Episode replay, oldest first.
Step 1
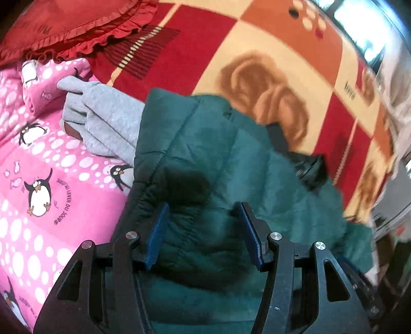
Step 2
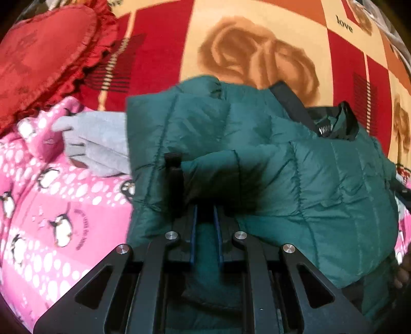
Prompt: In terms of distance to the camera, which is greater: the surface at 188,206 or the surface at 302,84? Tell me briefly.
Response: The farther one is the surface at 302,84.

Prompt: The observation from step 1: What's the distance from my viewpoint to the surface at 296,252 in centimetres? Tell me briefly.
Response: Close to 6.7 cm.

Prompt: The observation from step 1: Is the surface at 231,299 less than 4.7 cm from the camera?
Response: No.

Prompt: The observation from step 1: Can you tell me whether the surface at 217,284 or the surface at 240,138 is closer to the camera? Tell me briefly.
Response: The surface at 217,284, by the look of it.

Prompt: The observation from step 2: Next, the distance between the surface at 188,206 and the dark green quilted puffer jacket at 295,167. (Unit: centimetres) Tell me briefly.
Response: 9.1 cm or so.

